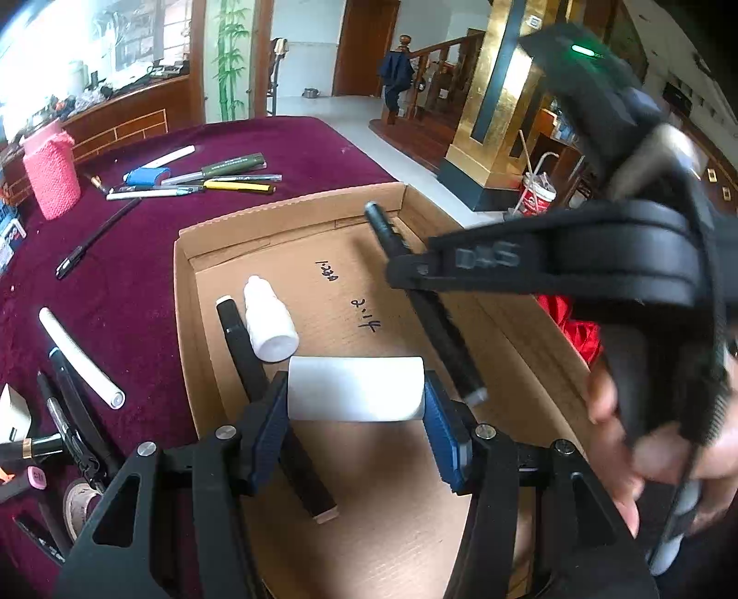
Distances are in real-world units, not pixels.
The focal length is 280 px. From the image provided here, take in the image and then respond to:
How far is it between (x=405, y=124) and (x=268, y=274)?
3.134 m

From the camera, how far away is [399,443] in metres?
0.138

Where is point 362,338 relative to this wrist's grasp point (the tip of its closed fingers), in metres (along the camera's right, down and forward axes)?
(0.005, -0.012, 0.047)

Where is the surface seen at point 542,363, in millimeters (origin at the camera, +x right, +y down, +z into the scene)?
(132, 43, 165)

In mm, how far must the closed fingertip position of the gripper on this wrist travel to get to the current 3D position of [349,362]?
28

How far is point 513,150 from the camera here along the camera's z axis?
1.513 m

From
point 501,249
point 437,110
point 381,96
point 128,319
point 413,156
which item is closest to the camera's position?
point 501,249

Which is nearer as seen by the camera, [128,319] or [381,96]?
[128,319]

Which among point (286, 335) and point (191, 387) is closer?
point (191, 387)

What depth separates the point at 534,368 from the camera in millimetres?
171

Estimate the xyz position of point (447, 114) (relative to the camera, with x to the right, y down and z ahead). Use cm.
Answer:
(99.3, -201.1, 244.0)

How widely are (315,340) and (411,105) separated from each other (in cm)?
329.0

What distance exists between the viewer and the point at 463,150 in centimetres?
174.0

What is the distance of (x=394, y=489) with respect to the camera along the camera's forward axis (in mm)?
122

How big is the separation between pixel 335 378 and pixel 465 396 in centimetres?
6.8

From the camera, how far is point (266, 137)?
1.296 feet

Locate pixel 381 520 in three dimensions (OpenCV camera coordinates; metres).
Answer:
(0.013, 0.109, 0.111)

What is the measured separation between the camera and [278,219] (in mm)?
207

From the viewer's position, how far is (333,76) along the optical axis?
3.461m

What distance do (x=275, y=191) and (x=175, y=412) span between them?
0.796ft

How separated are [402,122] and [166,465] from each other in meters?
3.332

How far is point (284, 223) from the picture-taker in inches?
8.35

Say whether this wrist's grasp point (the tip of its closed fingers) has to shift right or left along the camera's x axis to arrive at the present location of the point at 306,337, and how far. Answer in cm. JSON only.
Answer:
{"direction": "left", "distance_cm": 2.9}

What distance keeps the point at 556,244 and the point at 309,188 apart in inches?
11.46

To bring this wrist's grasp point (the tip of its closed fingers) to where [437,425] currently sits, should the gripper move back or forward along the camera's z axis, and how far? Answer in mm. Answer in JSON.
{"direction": "back", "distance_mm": 45}

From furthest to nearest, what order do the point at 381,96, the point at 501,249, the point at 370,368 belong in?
the point at 381,96, the point at 370,368, the point at 501,249

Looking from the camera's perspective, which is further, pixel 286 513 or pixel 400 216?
pixel 400 216
